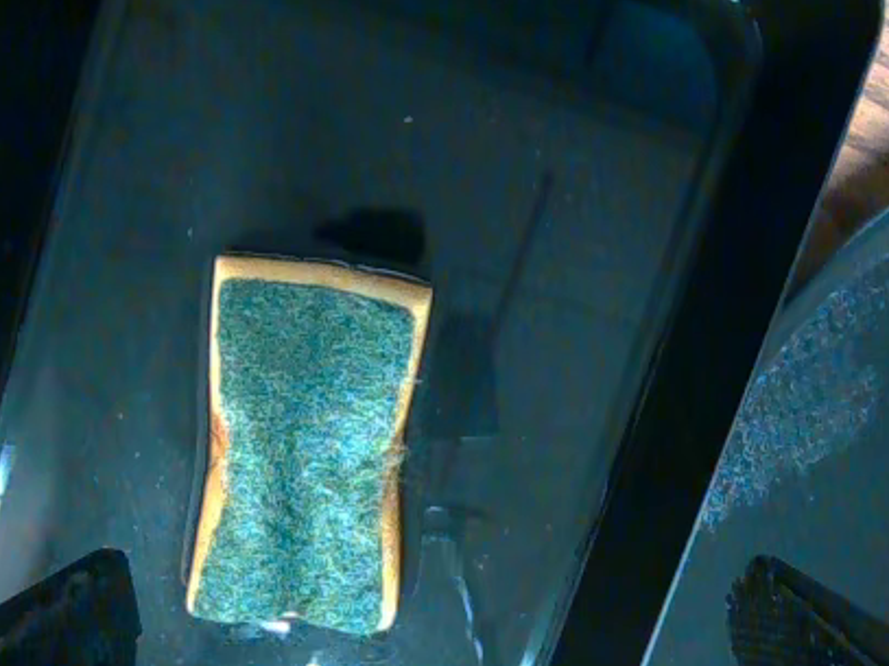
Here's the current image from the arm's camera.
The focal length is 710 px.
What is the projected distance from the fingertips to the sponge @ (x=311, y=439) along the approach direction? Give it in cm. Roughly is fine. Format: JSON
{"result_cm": 7}
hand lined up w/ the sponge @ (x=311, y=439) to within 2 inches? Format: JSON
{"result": true}
